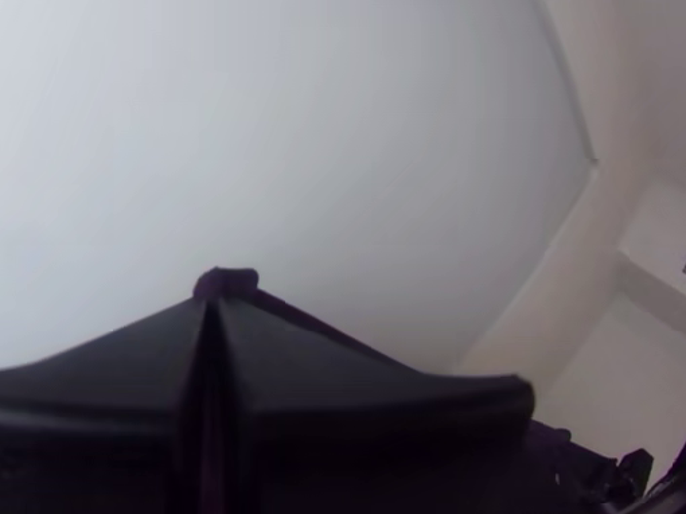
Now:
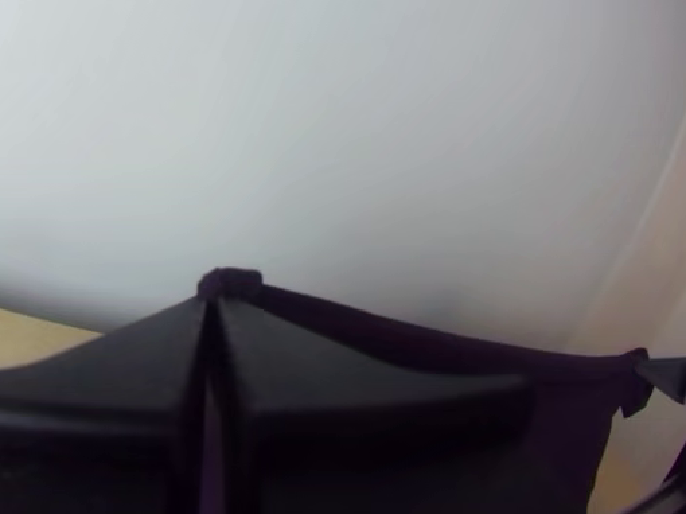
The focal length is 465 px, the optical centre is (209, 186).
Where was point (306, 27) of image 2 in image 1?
[77, 254]
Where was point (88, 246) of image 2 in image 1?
out of view
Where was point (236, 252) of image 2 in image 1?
hidden
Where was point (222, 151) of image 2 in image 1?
out of view
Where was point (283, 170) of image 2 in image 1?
[42, 343]
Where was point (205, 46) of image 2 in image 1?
out of view
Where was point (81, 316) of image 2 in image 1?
out of view
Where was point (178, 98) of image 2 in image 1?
out of view
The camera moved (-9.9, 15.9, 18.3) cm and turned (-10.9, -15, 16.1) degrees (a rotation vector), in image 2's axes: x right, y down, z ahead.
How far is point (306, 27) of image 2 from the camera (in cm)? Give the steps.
Same point in image 1: (77, 254)
Lens distortion: too large to triangulate
Estimated depth ≈ 44.7 cm
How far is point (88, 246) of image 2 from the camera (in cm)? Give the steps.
Same point in image 1: out of view, so can't triangulate
Estimated depth ≈ 51.2 cm
